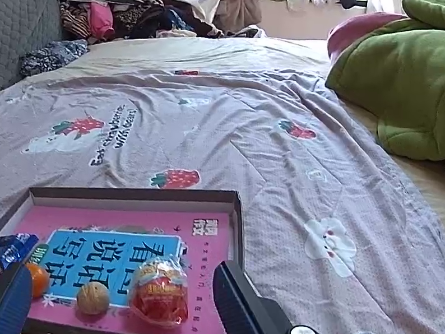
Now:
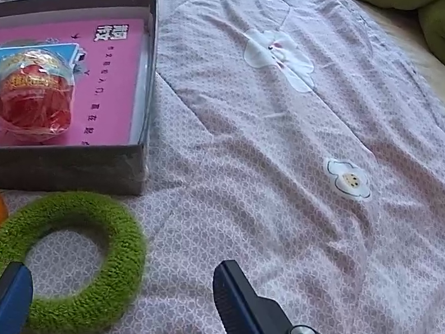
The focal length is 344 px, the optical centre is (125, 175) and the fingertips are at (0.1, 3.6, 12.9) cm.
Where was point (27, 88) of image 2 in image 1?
[160, 294]
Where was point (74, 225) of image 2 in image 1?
out of view
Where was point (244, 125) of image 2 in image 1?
[301, 312]
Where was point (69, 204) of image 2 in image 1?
out of view
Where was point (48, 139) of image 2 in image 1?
[171, 329]
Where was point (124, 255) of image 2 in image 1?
out of view
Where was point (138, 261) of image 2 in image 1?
out of view
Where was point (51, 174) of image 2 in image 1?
out of view
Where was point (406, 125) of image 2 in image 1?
[421, 291]
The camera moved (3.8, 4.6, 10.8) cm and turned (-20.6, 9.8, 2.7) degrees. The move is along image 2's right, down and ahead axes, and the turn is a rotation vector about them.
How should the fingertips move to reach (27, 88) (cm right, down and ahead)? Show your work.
Same point in image 1: (160, 294)
Lens distortion: too large to triangulate
Depth by eye ≈ 18.4 cm
Right of the camera ≈ -5.6 cm
Down from the camera ≈ -4.9 cm
Offset = (right, down, depth) - fingertips = (-5.6, -4.9, 18.4) - (0.1, 3.6, 12.9) = (-5.7, -8.5, 5.5) cm
Is that point where the fingertips would close? no
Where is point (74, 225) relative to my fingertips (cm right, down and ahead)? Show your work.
Same point in image 1: out of view, so can't triangulate
Depth by eye ≈ 17.3 cm
Right of the camera = (x - centre x) × depth / focal length = (74 - 125) × 17.3 / 344 = -2.6 cm
Down from the camera = (y - centre y) × depth / focal length = (225 - 175) × 17.3 / 344 = 2.5 cm
Offset = (right, down, depth) - fingertips = (-2.6, 2.5, 17.3) - (0.1, 3.6, 12.9) = (-2.7, -1.1, 4.4) cm
Is that point where the fingertips would close? no
